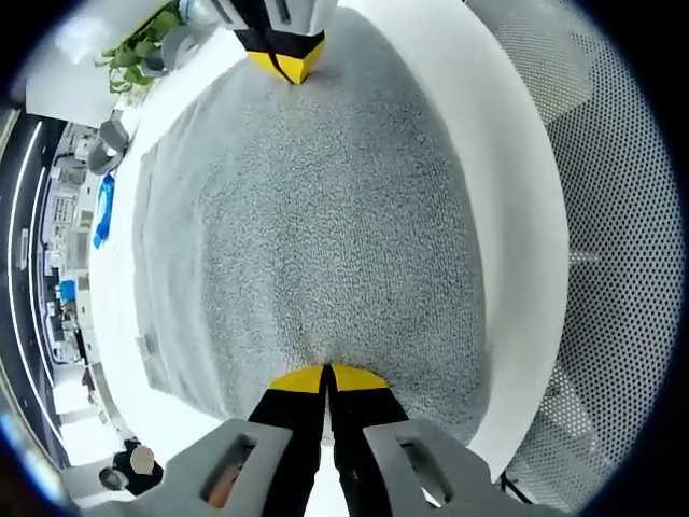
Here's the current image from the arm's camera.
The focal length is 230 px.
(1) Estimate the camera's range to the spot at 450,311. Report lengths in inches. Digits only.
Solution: 3.8
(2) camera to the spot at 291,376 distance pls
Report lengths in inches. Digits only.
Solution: 3.7
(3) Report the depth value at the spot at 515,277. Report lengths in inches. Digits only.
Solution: 3.4
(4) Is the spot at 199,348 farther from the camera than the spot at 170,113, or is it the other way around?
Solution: spot at 170,113
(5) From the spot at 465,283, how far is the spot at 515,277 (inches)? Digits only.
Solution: 1.1
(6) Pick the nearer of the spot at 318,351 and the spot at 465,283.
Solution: spot at 465,283
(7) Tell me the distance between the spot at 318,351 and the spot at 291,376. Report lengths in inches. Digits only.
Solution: 1.1
